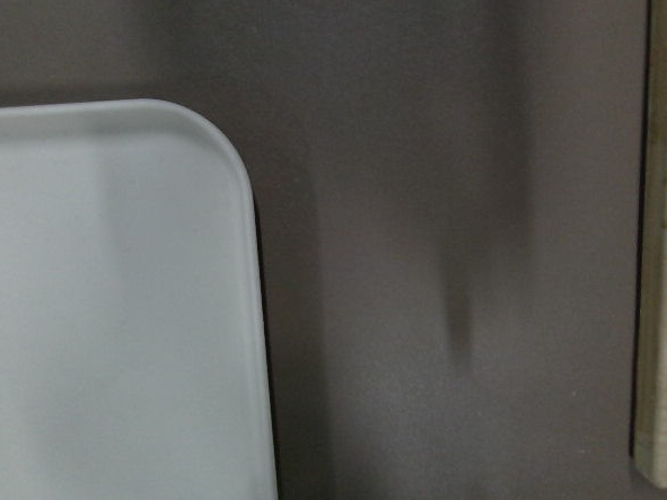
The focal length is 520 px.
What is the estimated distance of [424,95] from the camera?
185 millimetres

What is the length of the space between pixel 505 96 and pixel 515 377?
0.107 meters

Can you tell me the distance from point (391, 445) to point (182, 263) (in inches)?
4.32

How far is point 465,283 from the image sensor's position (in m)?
0.198

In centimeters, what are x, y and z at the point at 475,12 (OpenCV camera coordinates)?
(4.9, -8.2, 18.0)

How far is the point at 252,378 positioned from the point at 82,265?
0.077 meters

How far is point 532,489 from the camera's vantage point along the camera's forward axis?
0.703ft

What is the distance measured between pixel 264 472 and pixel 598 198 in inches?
6.61

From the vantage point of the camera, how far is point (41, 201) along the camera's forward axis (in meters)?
0.193

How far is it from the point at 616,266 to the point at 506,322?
0.151 feet

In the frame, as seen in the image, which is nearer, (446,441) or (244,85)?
(244,85)

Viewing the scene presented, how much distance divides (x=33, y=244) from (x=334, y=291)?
0.114 meters

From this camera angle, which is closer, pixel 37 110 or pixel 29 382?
pixel 37 110

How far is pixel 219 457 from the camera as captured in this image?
212 millimetres

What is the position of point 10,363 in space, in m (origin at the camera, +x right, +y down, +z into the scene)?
(-0.126, 0.045, 0.205)

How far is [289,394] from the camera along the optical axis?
20.7cm

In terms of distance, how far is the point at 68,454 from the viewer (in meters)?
0.212

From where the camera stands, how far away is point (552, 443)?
0.690 feet

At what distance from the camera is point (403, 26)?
181 mm

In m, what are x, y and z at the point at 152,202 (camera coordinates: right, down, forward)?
(-0.067, -0.017, 0.193)
